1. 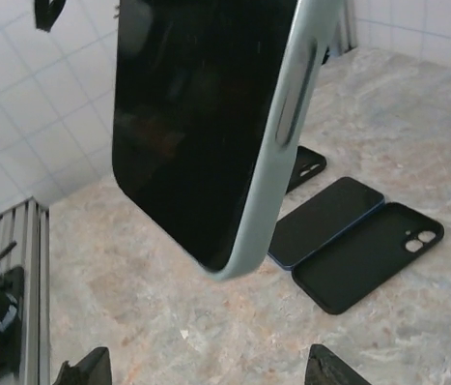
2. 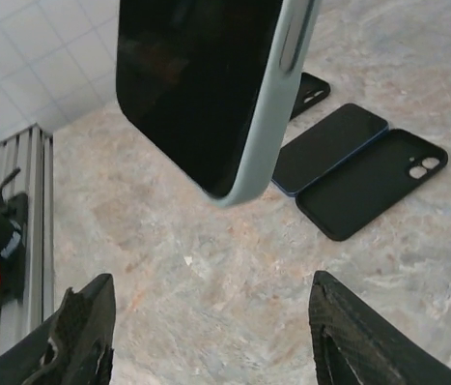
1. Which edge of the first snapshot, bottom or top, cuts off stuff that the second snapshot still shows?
Bottom.
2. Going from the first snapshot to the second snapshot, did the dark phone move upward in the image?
Yes.
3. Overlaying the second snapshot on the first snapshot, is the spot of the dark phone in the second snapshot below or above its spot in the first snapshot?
Above.
